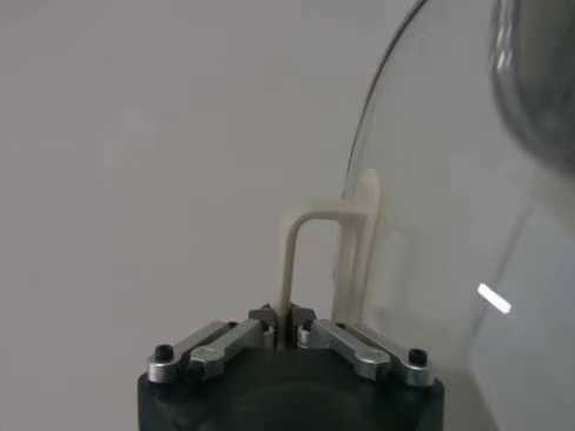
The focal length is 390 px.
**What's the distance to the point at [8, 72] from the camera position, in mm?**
504 mm

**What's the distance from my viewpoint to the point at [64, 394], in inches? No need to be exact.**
25 in

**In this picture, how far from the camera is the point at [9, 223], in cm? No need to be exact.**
56 cm

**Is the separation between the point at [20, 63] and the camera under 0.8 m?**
Yes

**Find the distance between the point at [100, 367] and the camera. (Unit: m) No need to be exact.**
0.63 m

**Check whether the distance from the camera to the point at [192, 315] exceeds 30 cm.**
Yes

